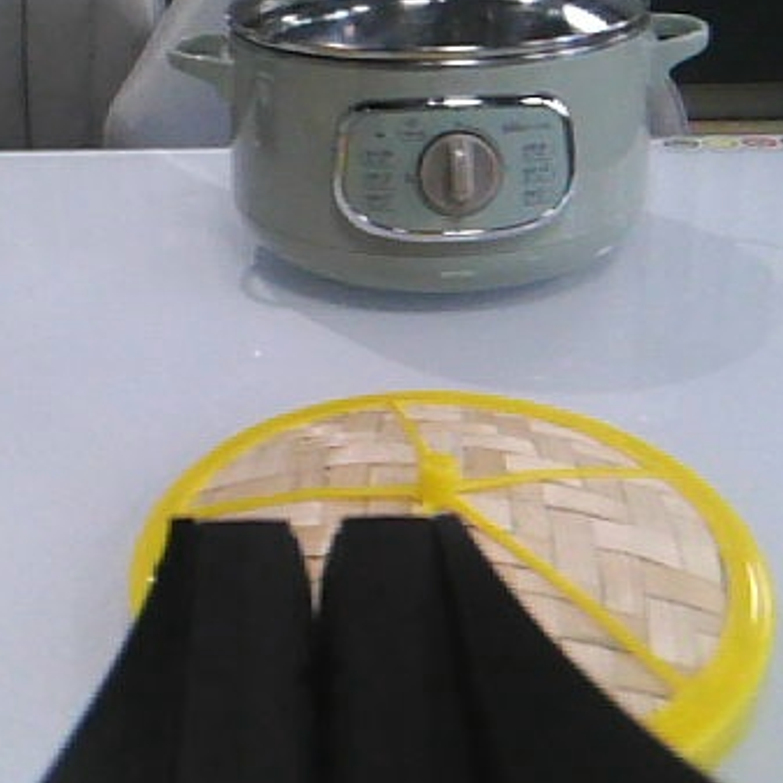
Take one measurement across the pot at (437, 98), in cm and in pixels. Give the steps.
Real size: about 26.0 cm
Edge pixels: (233, 6), (638, 214)
Apparent size = sqrt((638 - 233)^2 + (214 - 6)^2) = 455 px
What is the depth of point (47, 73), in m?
1.53
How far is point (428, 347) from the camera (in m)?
0.59
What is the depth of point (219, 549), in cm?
10.8
